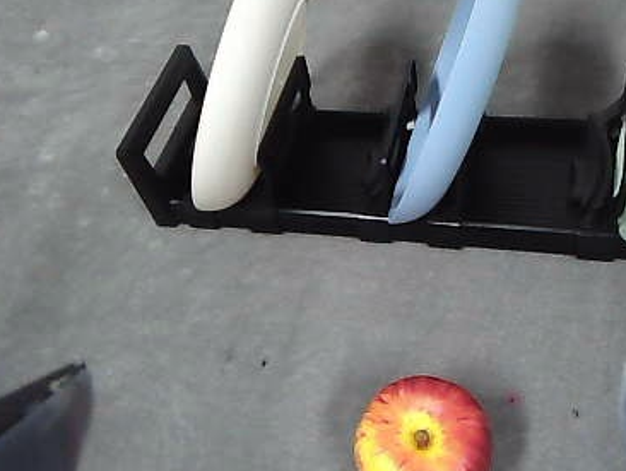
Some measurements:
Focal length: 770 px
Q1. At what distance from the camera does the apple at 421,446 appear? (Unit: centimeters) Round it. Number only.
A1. 38

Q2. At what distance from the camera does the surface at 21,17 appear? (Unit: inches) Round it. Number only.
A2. 32

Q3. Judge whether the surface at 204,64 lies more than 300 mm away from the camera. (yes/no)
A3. yes

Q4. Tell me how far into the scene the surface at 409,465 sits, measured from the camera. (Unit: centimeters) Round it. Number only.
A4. 38

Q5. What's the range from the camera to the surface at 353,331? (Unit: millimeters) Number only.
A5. 500

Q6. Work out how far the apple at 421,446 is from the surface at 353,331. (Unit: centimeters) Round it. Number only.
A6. 13

